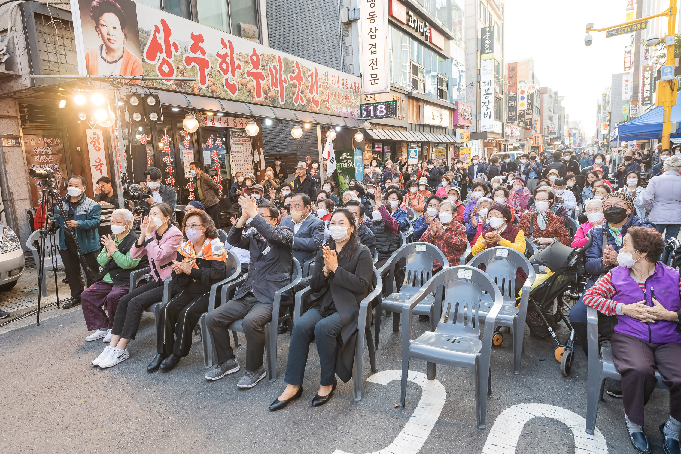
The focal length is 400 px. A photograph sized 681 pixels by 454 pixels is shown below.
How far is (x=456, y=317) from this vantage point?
152 inches

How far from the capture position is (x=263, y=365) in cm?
414

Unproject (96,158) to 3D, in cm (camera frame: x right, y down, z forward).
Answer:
(-562, -159, 927)

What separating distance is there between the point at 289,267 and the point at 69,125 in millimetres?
8032

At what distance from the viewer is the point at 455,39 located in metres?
31.0

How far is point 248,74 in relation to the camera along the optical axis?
36.3 ft

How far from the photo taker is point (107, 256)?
496cm

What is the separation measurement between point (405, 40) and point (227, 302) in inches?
853

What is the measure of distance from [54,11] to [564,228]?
1033 cm

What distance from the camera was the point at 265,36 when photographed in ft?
42.7

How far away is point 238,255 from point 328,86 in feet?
35.2

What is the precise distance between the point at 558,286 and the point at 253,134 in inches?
373

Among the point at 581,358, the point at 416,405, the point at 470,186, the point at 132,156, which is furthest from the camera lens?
the point at 470,186

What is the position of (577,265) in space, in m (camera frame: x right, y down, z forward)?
(2.37, 0.38, 4.02)

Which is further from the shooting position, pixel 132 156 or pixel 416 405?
pixel 132 156

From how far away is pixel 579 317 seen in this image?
3551 mm

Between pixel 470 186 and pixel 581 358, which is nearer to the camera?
pixel 581 358

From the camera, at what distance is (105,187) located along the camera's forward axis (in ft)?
25.0

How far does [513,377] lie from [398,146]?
19.6 meters

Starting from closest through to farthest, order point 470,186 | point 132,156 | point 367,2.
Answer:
point 132,156 < point 367,2 < point 470,186

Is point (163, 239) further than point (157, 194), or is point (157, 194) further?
point (157, 194)

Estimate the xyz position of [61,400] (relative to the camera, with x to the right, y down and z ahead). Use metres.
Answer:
(-2.62, 1.63, 3.79)

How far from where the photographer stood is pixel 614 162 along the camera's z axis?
92.2ft
